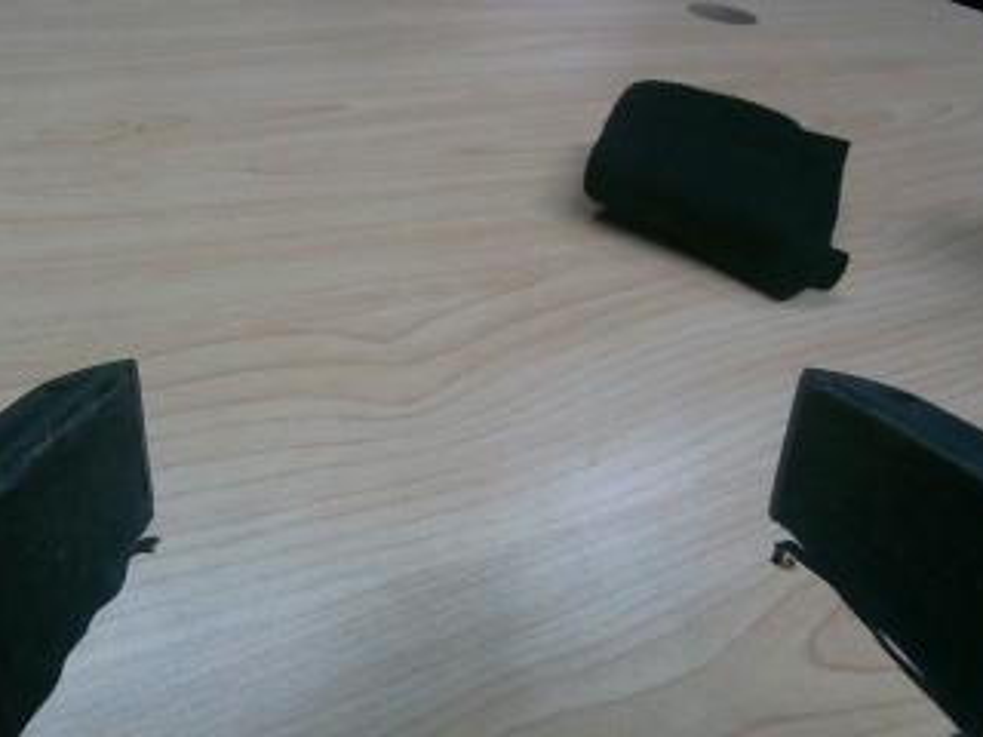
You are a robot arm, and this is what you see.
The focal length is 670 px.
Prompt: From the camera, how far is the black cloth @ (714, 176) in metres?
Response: 0.234m.

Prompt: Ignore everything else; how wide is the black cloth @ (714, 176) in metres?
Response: 0.088m.

